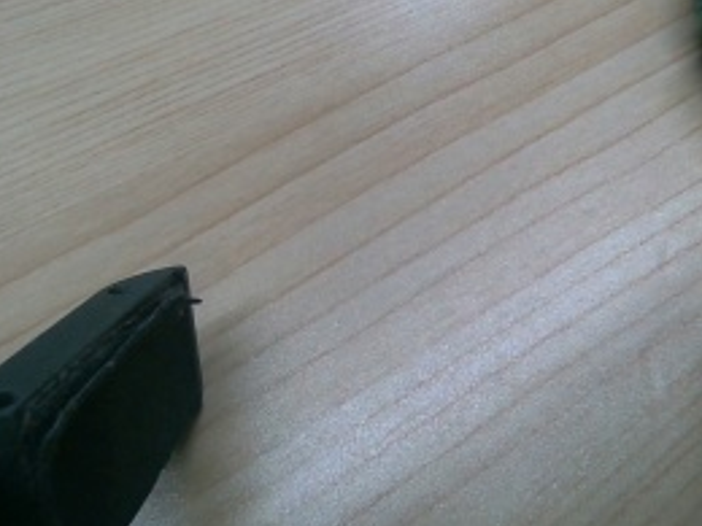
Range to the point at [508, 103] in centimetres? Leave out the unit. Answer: 12.0
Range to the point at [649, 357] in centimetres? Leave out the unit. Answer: 9.3
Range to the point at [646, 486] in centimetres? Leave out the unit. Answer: 8.4
